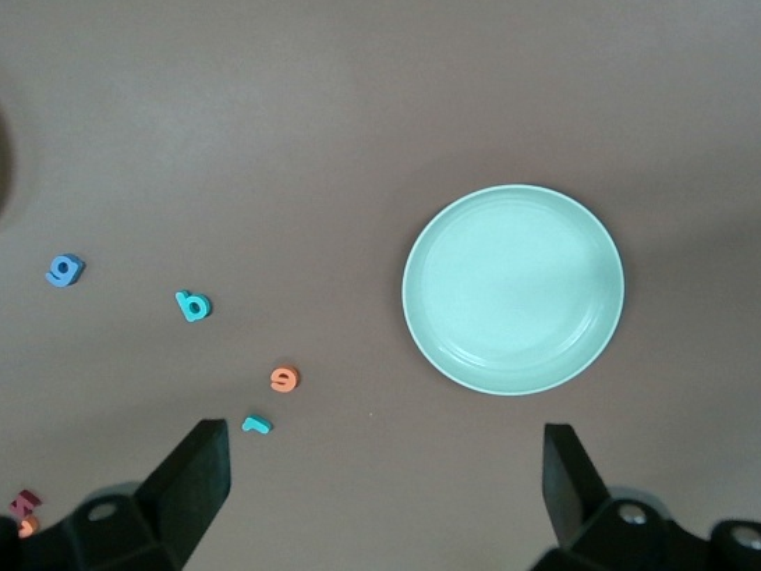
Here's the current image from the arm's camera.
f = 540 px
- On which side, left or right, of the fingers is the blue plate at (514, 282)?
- right
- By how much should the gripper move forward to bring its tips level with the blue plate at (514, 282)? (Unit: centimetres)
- 34.1 cm
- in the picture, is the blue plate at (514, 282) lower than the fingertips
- no
